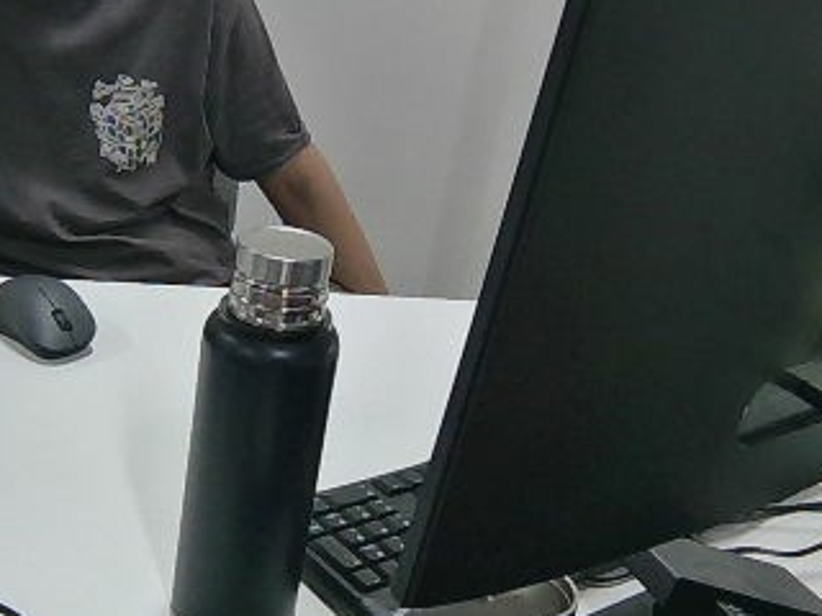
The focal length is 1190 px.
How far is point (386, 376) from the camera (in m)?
0.97
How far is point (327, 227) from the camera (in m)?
1.42
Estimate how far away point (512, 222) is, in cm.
40.3
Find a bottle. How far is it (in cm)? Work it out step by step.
Pixel: (268, 368)
Edges: (194, 426), (321, 442)
Apparent size = √((321 − 194)² + (442 − 426)²) = 128 px
Real size ≈ 6.6 cm
Distance from the camera = focal length × real size ÷ apparent size = 1190 × 6.6 ÷ 128 = 61.4 cm
